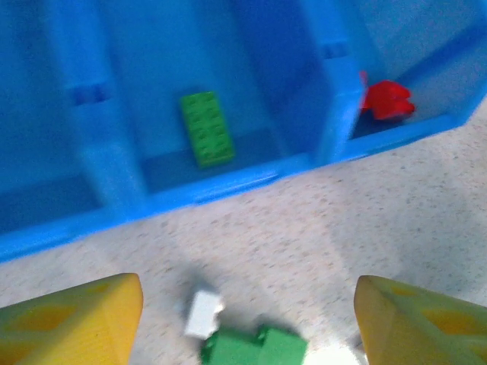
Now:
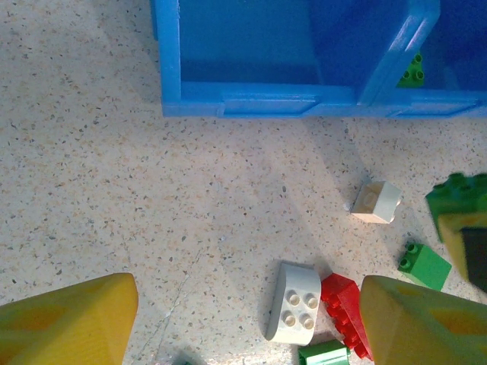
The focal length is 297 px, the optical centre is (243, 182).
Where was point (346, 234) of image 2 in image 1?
[180, 340]
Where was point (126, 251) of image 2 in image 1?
out of view
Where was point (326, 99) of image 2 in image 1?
[80, 229]
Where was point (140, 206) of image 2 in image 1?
out of view
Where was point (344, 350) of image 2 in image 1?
out of view
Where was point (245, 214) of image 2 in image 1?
hidden
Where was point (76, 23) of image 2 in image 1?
out of view
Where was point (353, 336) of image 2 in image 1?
out of view
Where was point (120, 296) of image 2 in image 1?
on the gripper
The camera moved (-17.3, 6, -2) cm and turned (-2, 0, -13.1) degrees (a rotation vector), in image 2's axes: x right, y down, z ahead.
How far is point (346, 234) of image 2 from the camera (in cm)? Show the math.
In image 1: (180, 340)
Lens distortion: small
Corrected for the turn = (180, 340) rotated by (2, 0, 13.1) degrees = (149, 309)
Parallax in x = 149 - 346 = -197 px
Pixels from centre = 149 - 243 = -94 px
Depth = (focal length * move right - pixels from centre * move ahead) / parallax = (297 * (-17.3) - (-94) * (-2)) / (-197) = (-5138.1 - 188) / (-197) = -5326.1 / (-197) = 27.0 cm
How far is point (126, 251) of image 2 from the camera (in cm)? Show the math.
In image 1: out of view, so can't triangulate
Estimated depth ≈ 22.6 cm
